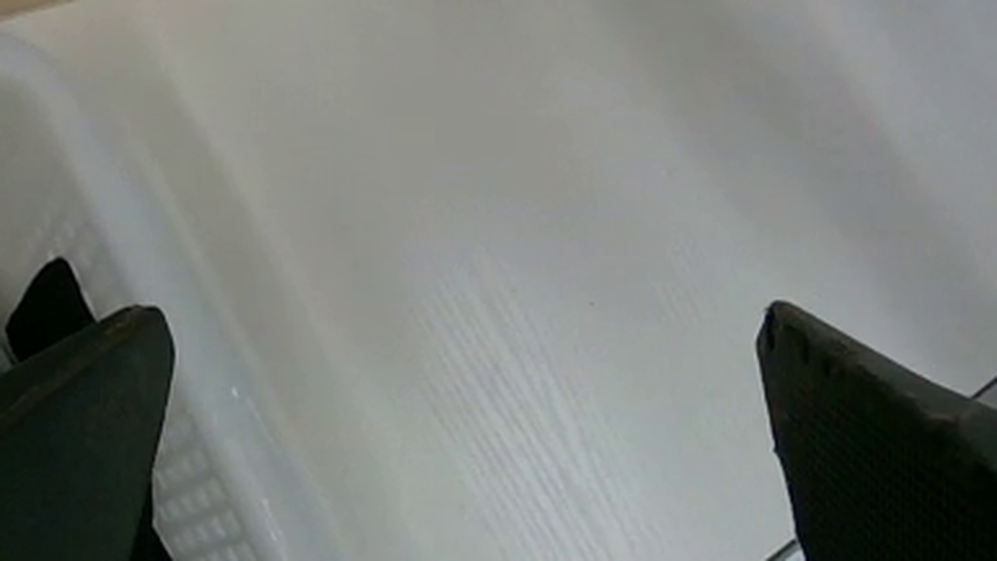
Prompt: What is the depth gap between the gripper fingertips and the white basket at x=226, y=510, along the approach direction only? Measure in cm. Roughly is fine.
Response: 4 centimeters

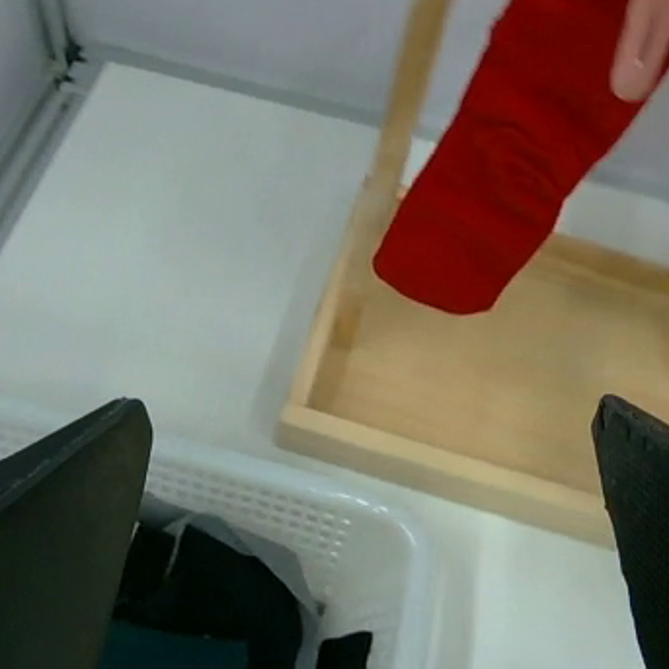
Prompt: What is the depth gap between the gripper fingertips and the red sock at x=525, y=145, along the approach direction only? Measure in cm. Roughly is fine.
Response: 22 centimeters

